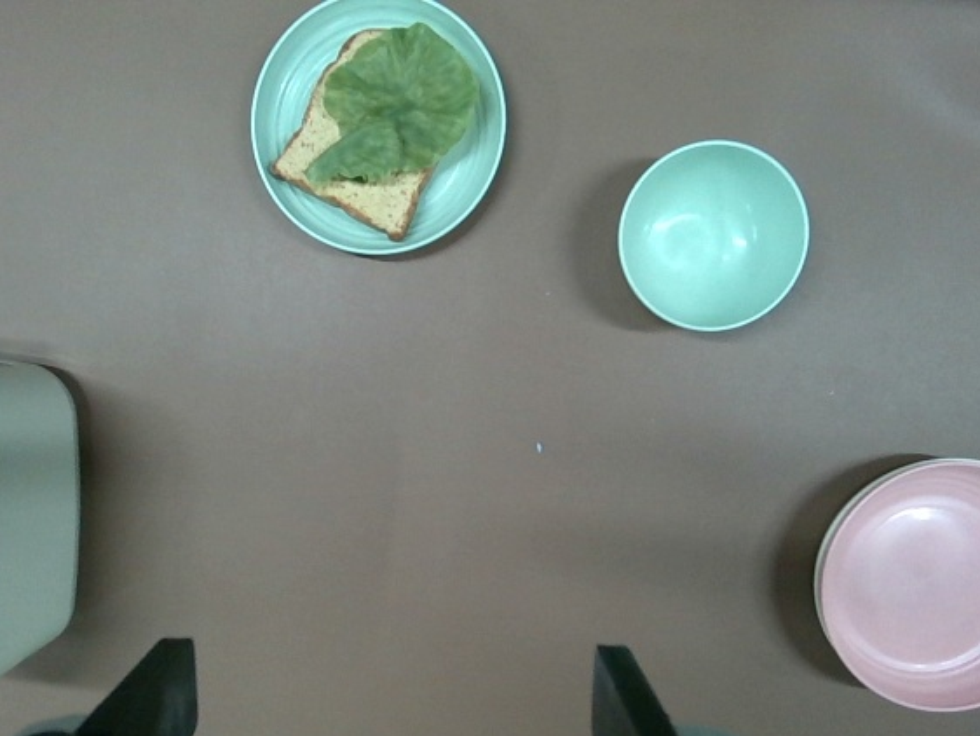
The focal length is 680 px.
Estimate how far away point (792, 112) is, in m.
0.516
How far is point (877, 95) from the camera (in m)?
0.511
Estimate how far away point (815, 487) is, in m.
0.545
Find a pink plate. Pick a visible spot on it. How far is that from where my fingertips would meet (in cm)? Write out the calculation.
Where the fingertips would meet: pixel (395, 681), depth ~ 16.4 cm
Pink plate: pixel (912, 585), depth ~ 53.2 cm
Forward = object depth - fingertip depth = 53.2 - 16.4 = 36.8 cm
Right of the fingertips ~ 38.7 cm
Down from the fingertips ~ 6.4 cm
Total distance = sqrt(forward**2 + right**2 + down**2) = sqrt(36.8**2 + 38.7**2 + 6.4**2) = 53.8 cm
